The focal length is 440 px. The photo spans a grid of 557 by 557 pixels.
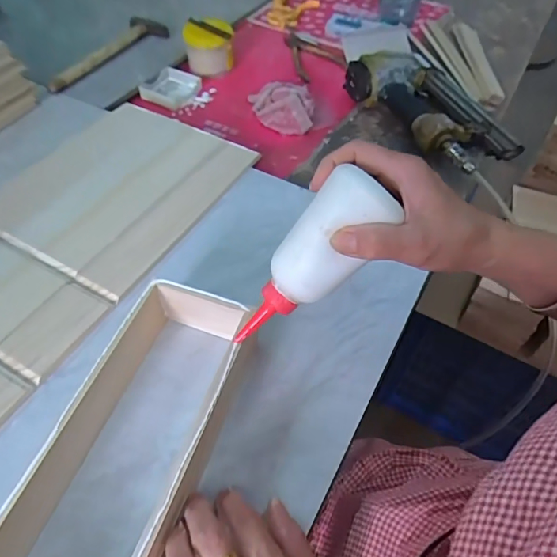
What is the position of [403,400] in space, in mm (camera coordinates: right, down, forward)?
(294, 288, 1041)

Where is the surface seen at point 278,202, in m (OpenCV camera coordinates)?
(0.000, -0.092, 0.530)

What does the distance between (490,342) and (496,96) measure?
0.39m

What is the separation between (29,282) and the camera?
44.7cm

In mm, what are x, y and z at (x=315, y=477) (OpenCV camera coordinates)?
(29, 158, 351)

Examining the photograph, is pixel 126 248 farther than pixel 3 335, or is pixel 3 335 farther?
pixel 126 248

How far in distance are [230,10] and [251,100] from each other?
1.339 feet

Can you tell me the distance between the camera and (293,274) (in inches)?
12.39

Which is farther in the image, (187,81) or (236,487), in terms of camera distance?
(187,81)

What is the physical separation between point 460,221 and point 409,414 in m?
0.84

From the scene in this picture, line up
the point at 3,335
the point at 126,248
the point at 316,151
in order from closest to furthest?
1. the point at 3,335
2. the point at 126,248
3. the point at 316,151

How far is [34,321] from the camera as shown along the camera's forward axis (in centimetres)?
42.2

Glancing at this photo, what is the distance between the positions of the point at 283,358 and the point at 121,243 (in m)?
0.22

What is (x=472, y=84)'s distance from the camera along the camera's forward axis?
68.6 centimetres

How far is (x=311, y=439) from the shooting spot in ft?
1.21

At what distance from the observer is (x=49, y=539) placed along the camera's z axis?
32.0 centimetres

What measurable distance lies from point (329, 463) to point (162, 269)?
0.25 m

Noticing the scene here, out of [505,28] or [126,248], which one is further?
[505,28]

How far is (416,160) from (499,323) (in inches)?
20.60

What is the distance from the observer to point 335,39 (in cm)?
82.6

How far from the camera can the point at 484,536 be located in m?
0.18

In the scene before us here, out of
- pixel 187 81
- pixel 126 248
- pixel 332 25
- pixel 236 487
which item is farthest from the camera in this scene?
pixel 332 25

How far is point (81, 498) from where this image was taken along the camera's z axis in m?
0.34
